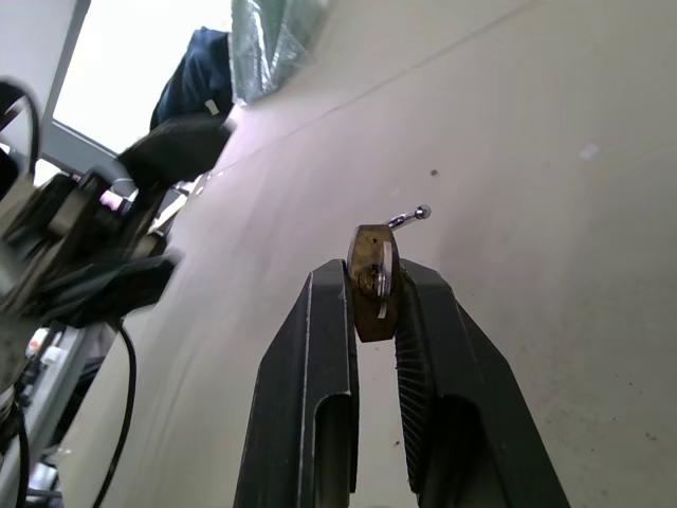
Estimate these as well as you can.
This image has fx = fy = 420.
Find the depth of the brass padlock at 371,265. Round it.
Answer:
Roughly 0.09 m.
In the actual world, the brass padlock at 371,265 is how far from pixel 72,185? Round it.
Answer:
Roughly 0.16 m.
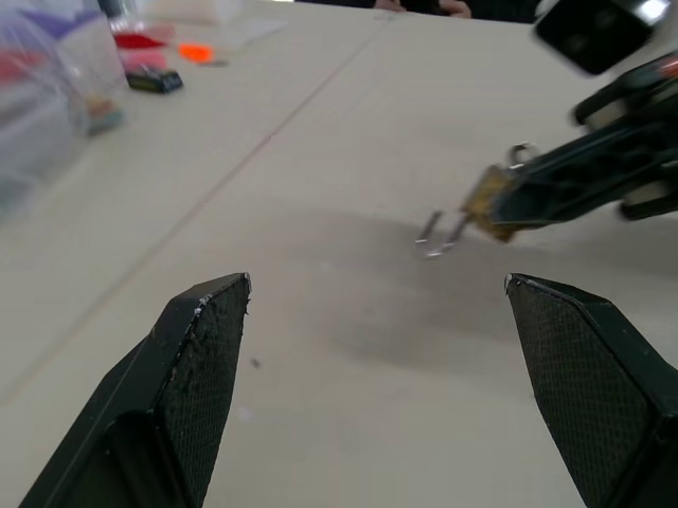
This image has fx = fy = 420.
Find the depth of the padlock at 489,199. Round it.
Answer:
Roughly 0.16 m.
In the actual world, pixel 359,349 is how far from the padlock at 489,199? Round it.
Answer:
Roughly 0.08 m.
